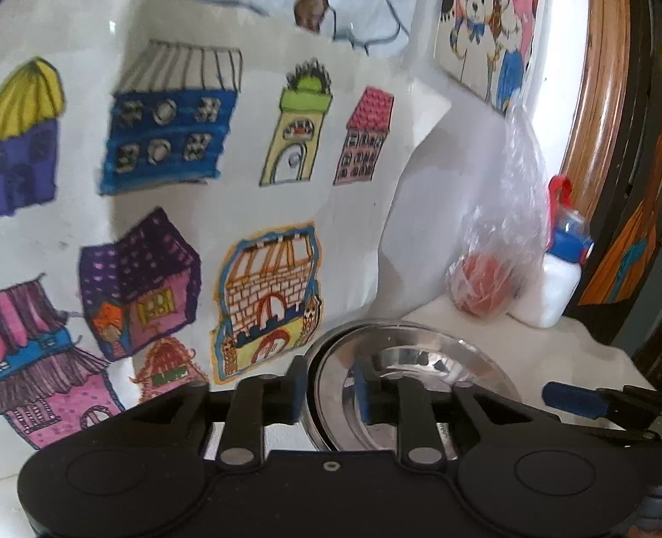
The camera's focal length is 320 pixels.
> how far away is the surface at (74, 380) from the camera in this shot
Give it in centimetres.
11.6 cm
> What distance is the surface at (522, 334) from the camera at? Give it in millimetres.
346 mm
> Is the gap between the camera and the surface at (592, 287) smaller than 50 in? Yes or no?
yes
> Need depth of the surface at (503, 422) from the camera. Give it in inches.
2.9 in
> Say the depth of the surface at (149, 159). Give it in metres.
0.106 m
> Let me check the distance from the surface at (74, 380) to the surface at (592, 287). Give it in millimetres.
994 mm
